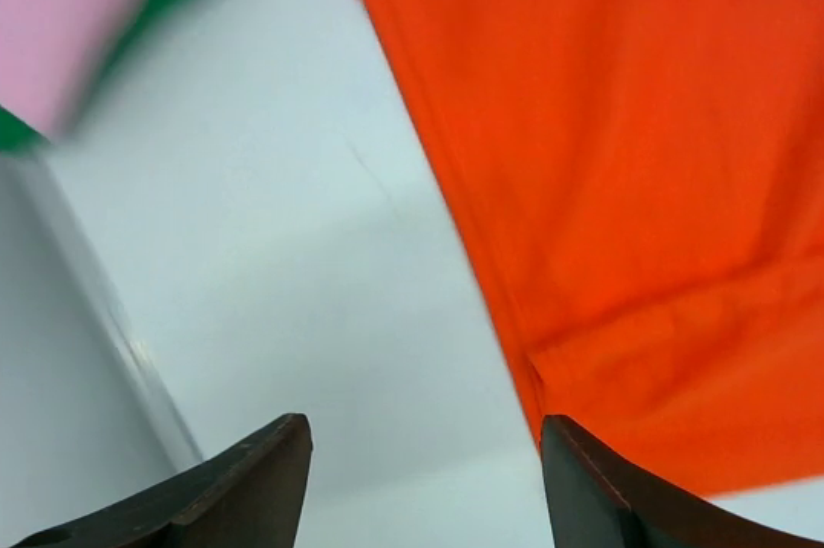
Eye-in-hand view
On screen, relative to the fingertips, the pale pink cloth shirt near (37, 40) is higher.
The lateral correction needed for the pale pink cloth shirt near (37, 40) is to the left.
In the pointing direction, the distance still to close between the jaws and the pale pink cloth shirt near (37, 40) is 20.0 centimetres.
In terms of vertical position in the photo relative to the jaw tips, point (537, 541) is further down.
